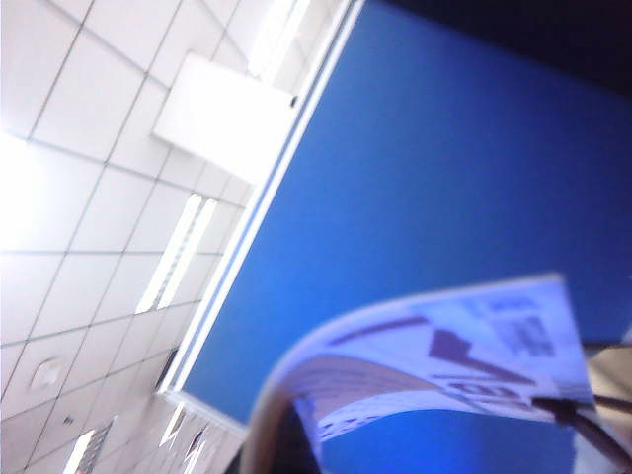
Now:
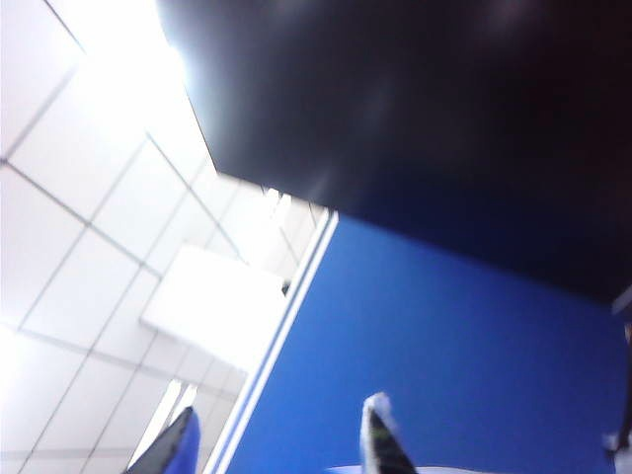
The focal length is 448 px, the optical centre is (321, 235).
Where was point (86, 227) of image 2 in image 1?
[79, 30]
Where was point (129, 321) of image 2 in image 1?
[142, 135]
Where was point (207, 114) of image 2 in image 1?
out of view
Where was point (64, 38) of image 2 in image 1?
out of view
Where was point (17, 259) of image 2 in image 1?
[12, 64]
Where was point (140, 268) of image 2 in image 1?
[145, 79]
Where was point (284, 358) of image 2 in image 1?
[292, 176]
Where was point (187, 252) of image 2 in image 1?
[193, 62]
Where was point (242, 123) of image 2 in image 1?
out of view
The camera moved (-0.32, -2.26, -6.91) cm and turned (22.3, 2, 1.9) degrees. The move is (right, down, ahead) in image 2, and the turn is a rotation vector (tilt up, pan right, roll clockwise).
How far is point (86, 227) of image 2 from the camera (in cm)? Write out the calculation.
In image 1: (79, 30)
Lens distortion: small
With the camera's turn undone = (79, 30) rotated by (-22.3, -2, -1.9) degrees = (77, 223)
Disparity in x = 77 - 86 = -9 px, too small to triangulate
Depth by eye ≈ 225.6 cm
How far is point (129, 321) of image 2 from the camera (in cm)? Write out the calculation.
In image 1: (142, 135)
Lens distortion: small
With the camera's turn undone = (142, 135) rotated by (-22.3, -2, -1.9) degrees = (125, 318)
Disparity in x = 125 - 129 = -4 px, too small to triangulate
Depth by eye ≈ 275.2 cm
